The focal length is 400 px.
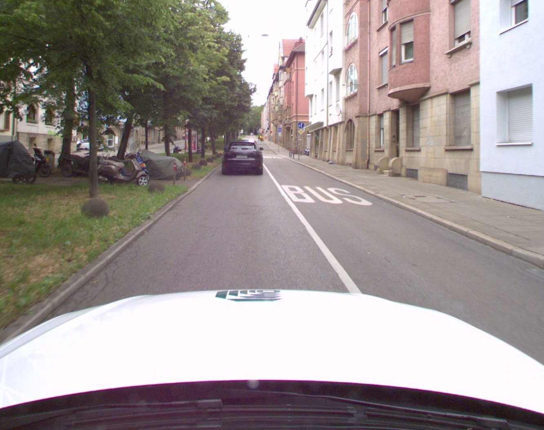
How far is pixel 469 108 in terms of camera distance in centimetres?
1330

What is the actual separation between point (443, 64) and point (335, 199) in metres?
7.45

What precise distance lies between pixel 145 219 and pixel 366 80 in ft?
62.7

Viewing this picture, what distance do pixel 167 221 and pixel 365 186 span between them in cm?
881

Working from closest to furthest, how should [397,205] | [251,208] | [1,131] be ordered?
1. [251,208]
2. [397,205]
3. [1,131]

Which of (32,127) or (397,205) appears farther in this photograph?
(32,127)

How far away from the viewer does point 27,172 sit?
486 inches

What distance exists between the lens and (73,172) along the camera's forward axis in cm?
1554

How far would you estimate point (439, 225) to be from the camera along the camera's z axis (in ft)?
27.8

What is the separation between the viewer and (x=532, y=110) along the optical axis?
967 centimetres

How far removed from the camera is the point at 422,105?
637 inches

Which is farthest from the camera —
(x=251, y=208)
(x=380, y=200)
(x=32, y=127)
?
(x=32, y=127)

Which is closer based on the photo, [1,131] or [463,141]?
[463,141]

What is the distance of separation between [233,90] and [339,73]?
24.9ft

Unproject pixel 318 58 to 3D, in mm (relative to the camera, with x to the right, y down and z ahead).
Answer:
(4317, -14013, 34664)

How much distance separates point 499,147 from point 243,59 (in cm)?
2211

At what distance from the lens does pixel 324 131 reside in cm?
3346

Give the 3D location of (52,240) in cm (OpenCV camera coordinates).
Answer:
(-296, 33, 529)

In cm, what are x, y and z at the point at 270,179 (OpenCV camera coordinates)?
(-8, -148, 1646)

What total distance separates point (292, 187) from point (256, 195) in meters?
2.53

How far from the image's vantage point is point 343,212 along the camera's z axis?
29.9 ft

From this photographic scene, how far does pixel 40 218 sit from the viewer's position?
643 centimetres
